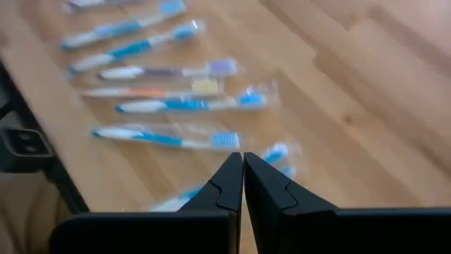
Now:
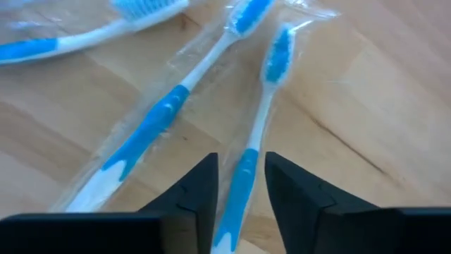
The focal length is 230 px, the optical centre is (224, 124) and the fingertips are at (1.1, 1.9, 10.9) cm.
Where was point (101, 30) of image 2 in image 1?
[201, 143]
